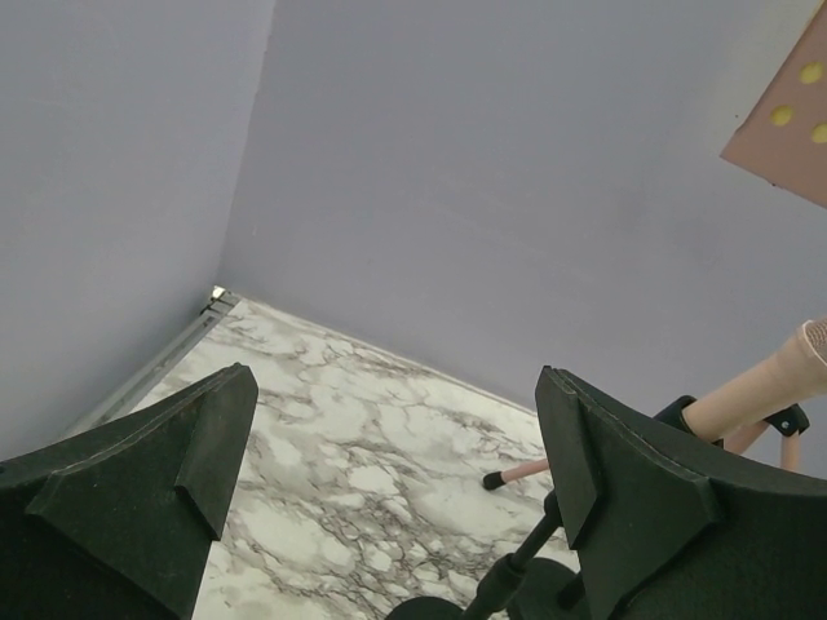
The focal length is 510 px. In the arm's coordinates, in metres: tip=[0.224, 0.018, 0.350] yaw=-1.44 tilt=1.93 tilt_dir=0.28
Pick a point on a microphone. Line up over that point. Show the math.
Microphone: pixel (791, 375)
Spot straight below the gripper: below the image
Error right in the image ≈ 0.276 m
Error up in the image ≈ 0.153 m
Image right, in the arm's axes = (cos(yaw), sin(yaw)) = (cos(-1.44), sin(-1.44)) = (0.130, -0.991)
Image up, in the arm's axes = (-sin(yaw), cos(yaw)) = (0.991, 0.130)
Move = error right · image right + error up · image up = 0.276 · (0.130, -0.991) + 0.153 · (0.991, 0.130) = (0.188, -0.254) m
New position = tip + move = (0.224, 0.018) + (0.188, -0.254) = (0.412, -0.236) m
Distance to move = √(0.188² + (-0.254)²) = 0.316 m
Lined up to begin with (within 0.02 m)? 0.316 ≥ 0.02, so no
